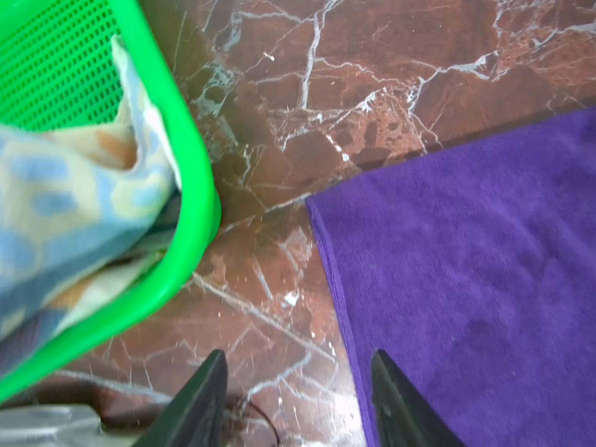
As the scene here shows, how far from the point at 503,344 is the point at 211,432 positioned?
0.695 feet

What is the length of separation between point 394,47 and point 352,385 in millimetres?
264

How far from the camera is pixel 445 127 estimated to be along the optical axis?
20.2 centimetres

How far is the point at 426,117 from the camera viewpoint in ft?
0.67

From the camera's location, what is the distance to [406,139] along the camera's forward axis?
0.677ft

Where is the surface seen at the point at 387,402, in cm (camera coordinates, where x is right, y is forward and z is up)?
(2.7, 7.7, -5.1)

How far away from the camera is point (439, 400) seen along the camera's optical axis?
19.2cm

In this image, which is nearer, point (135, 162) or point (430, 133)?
point (135, 162)

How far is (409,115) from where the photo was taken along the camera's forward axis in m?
0.21

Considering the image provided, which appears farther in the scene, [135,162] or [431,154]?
[431,154]

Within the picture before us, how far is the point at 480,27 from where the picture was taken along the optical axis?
0.20m

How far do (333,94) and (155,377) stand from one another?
0.928 feet

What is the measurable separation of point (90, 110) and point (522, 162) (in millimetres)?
382

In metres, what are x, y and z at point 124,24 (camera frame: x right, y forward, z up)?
(-0.094, 0.136, 0.101)

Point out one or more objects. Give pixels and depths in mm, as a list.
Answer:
- printed towel (21, 201): 99 mm

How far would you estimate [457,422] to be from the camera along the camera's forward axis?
0.19 m

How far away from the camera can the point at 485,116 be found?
19.9 cm

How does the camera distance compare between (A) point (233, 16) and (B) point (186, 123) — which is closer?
(B) point (186, 123)
